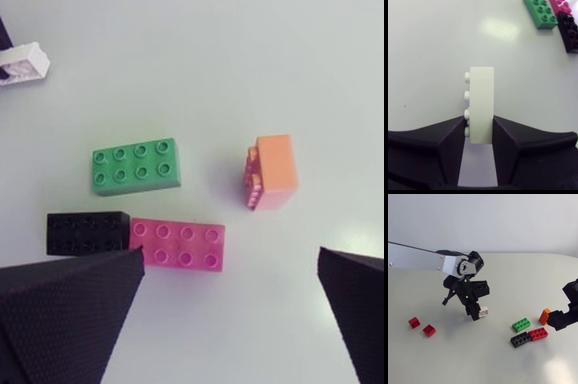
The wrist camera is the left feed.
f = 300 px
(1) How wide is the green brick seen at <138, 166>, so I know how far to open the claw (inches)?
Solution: Close to 1.4 inches.
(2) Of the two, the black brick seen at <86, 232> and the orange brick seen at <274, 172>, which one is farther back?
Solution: The farther one is the black brick.
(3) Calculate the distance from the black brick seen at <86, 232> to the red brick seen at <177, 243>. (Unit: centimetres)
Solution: I'd say 6.6 centimetres.
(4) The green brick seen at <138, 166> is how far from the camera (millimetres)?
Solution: Depth: 200 millimetres.
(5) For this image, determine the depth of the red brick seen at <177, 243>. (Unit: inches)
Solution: Estimated at 7.3 inches.
